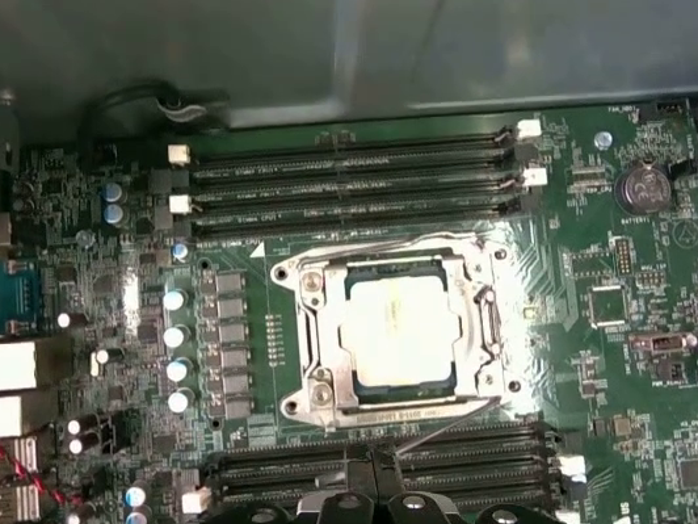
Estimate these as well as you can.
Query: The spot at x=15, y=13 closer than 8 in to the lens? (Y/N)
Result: Y
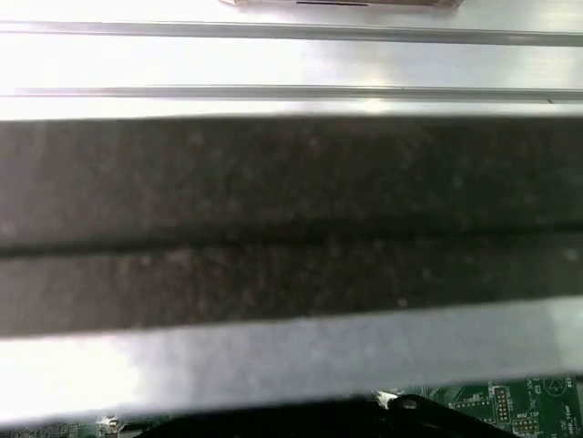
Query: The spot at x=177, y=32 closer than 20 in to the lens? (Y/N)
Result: Y
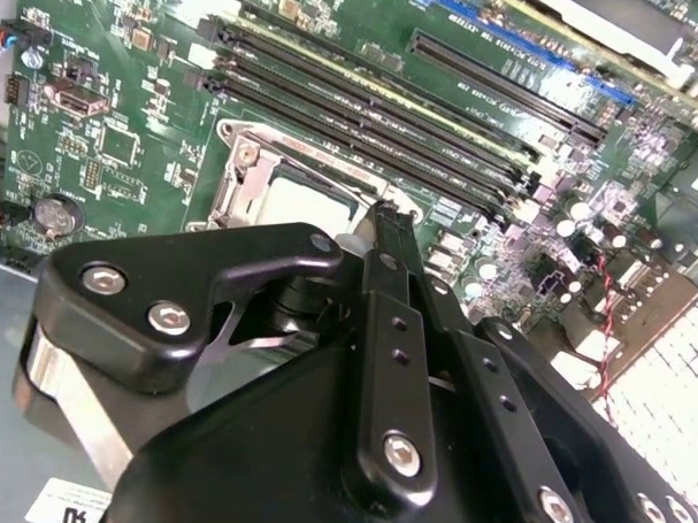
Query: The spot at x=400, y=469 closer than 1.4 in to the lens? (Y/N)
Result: N
